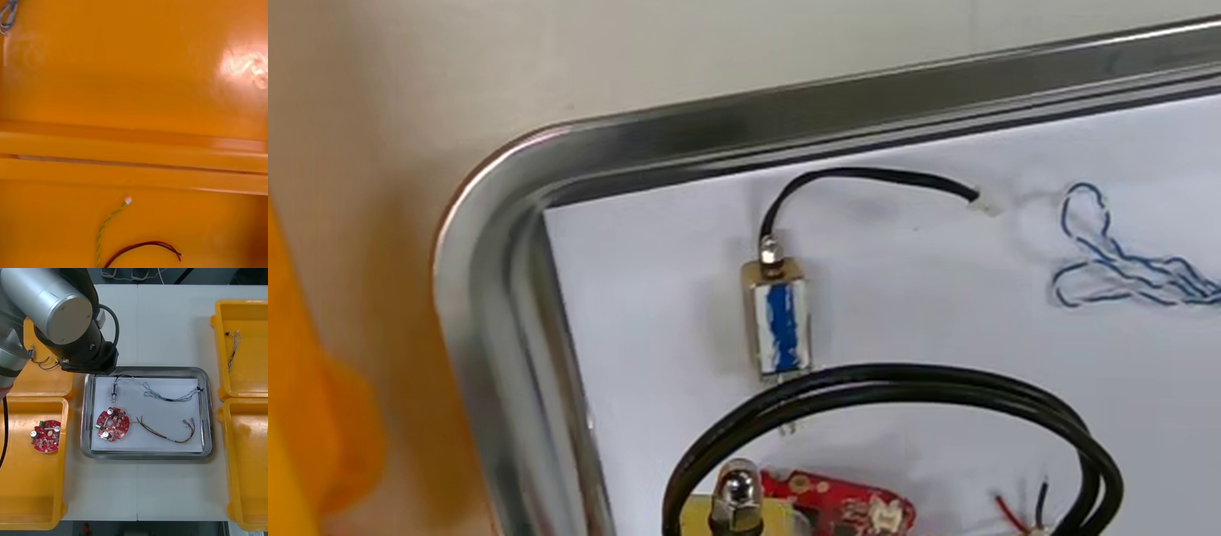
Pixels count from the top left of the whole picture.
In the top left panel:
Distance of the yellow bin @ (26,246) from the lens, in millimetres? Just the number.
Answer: 247
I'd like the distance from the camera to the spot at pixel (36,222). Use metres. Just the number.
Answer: 0.247
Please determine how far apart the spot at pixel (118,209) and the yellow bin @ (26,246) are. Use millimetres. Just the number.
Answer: 94
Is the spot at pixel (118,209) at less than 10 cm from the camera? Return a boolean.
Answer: False
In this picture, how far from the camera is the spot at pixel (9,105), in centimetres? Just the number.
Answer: 23.8
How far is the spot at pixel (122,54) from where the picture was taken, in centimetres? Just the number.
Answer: 24.5
